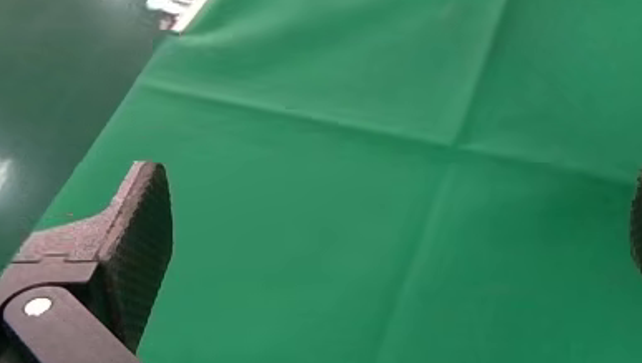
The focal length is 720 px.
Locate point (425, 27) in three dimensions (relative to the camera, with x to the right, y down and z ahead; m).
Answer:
(0.105, -0.154, 0.710)

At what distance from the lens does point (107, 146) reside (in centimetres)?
67.2

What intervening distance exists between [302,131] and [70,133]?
222 mm

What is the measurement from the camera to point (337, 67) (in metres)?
0.695

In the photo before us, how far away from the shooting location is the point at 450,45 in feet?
2.272

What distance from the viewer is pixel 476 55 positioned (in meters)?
0.683

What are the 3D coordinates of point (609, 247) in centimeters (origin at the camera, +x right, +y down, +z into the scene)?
(22.5, 5.2, 55.5)

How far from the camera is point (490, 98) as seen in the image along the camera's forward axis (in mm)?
650

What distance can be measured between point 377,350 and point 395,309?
35mm

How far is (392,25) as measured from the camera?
718 mm

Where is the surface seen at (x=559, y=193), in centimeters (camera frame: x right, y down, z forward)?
(19.6, 0.9, 58.6)

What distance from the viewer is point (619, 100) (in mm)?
629

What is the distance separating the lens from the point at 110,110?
699 millimetres

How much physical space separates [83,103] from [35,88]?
5.9 centimetres

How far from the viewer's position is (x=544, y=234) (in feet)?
1.863

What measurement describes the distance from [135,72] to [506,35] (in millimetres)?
369

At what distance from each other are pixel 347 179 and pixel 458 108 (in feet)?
0.408
